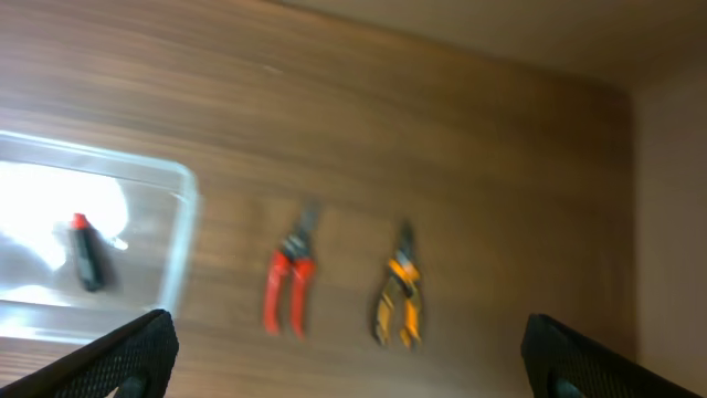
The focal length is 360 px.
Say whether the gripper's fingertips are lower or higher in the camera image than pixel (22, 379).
Higher
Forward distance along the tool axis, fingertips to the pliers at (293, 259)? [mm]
Around 320 mm
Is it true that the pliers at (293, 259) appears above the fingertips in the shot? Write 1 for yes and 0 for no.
1
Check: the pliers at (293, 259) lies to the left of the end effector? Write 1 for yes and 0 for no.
1
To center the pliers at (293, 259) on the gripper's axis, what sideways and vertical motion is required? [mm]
76 mm to the left, 196 mm down
